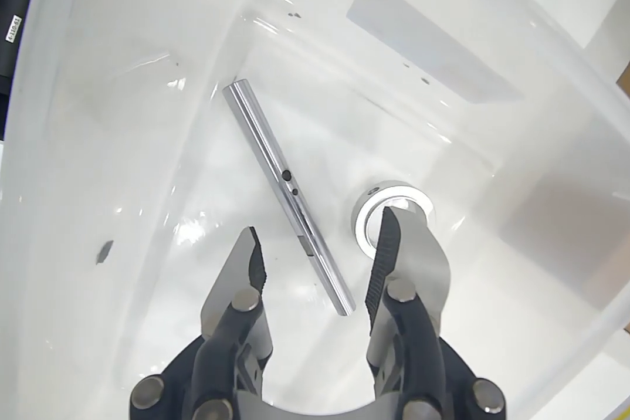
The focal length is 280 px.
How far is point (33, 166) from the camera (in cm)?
14.7
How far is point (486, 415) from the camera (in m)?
0.063
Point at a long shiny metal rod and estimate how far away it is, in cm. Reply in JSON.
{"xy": [283, 189], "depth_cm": 16.6}
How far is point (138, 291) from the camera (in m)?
0.187
